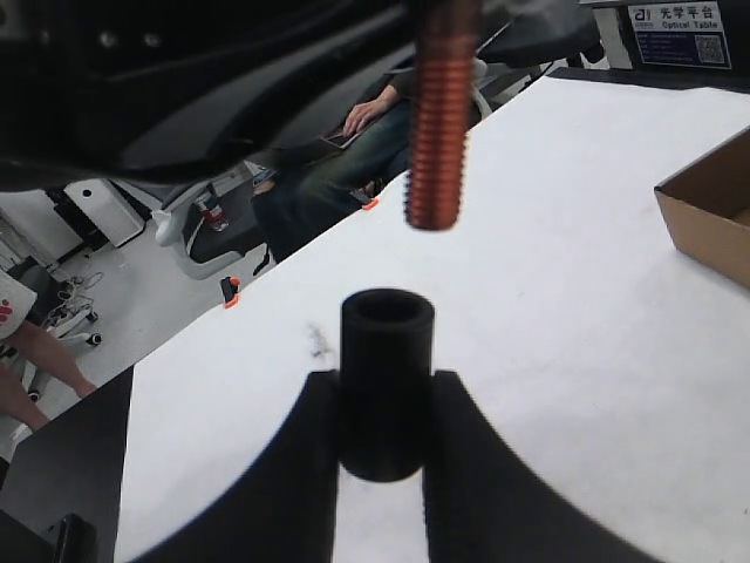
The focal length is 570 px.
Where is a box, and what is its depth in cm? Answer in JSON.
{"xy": [713, 217], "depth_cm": 31.1}
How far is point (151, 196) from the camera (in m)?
1.78
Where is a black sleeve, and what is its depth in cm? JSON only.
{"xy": [387, 380], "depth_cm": 10.1}
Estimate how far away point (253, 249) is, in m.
2.06
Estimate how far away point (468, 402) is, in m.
0.10
